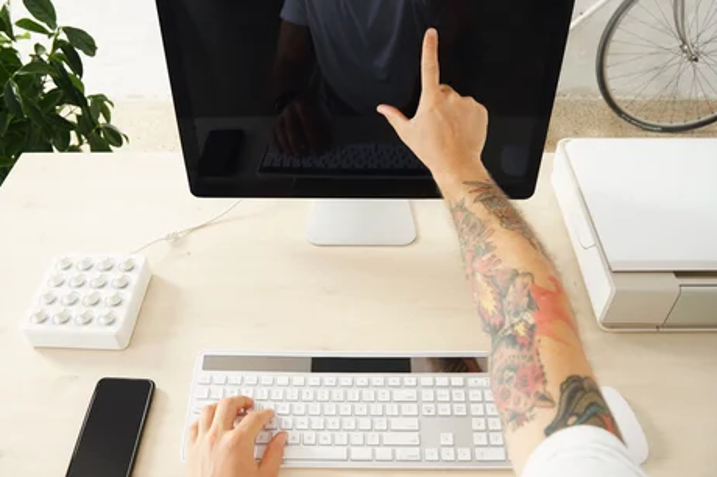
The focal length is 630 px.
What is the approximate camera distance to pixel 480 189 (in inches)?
33.0

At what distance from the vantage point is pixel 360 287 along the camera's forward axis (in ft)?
3.19

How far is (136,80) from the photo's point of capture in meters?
2.50

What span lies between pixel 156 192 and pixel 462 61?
588 mm

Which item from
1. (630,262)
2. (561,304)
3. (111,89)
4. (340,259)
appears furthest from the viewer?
(111,89)

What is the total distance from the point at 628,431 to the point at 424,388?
0.83 feet

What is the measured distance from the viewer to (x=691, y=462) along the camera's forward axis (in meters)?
0.78

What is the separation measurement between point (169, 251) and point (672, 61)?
227 centimetres

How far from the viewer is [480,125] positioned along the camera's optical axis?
91cm

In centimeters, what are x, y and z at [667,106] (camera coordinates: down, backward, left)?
(-54, -265, -127)

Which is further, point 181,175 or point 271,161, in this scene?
point 181,175

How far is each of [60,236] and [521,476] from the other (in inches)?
32.3

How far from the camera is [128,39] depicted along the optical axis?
237cm

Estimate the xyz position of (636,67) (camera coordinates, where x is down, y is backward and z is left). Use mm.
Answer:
(-679, -2548, -1105)

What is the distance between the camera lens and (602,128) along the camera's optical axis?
2534 millimetres

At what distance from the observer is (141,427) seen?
79cm

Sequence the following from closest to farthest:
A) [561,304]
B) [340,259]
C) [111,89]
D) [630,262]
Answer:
[561,304] → [630,262] → [340,259] → [111,89]

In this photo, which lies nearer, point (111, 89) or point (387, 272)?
point (387, 272)

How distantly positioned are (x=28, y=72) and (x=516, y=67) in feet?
3.00

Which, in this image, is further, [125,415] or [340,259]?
[340,259]

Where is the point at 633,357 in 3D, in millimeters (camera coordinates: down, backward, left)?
(165, -887, -380)

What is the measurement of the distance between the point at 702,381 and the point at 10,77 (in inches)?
51.8

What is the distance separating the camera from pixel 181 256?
101 centimetres
